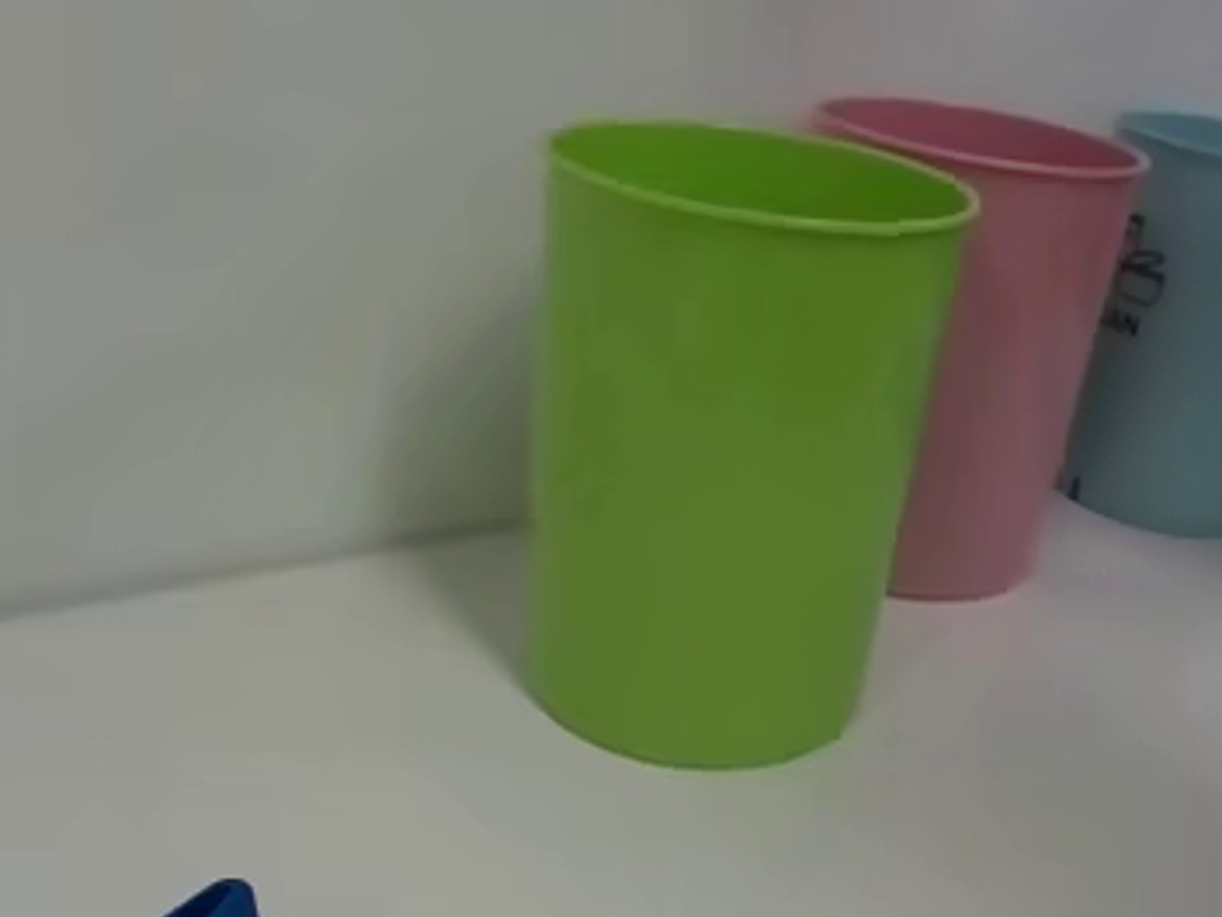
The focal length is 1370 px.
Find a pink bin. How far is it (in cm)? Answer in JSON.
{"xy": [998, 349], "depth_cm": 58.2}
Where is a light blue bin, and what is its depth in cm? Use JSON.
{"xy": [1220, 328], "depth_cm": 69.3}
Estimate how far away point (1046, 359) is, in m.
0.596
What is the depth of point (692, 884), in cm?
45.1
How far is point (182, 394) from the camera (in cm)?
54.7
